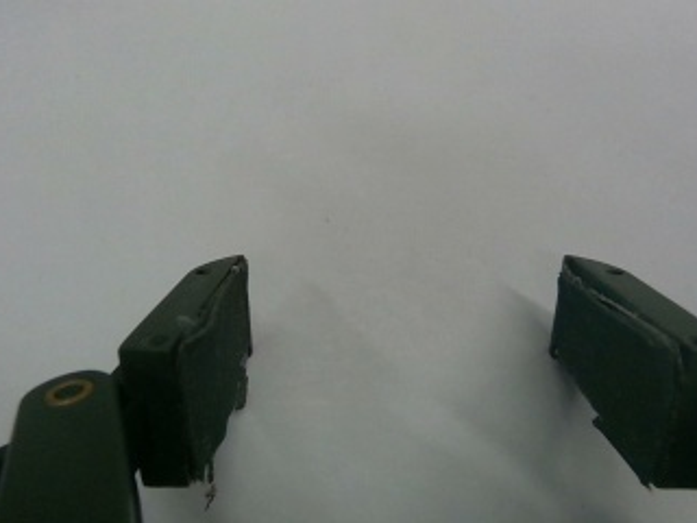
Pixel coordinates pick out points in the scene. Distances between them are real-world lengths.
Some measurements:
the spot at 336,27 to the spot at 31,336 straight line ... 0.144 meters
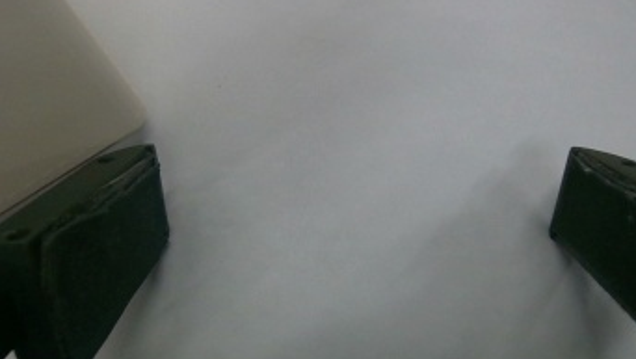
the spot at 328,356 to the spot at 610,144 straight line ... 0.091 meters
